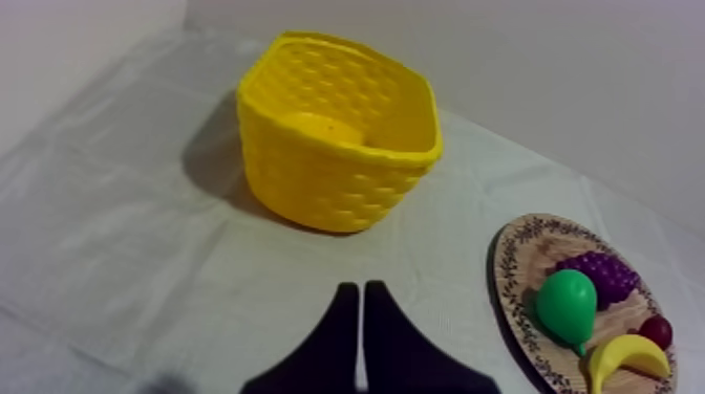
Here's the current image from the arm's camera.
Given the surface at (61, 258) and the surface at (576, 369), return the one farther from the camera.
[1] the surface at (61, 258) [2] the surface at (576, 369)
2
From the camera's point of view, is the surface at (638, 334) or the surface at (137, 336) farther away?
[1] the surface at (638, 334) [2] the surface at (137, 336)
1
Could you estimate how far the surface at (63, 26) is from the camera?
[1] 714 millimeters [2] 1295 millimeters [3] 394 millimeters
3
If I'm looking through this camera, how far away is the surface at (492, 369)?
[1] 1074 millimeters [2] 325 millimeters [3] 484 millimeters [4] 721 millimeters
2
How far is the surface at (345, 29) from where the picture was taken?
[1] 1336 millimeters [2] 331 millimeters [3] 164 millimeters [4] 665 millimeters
4
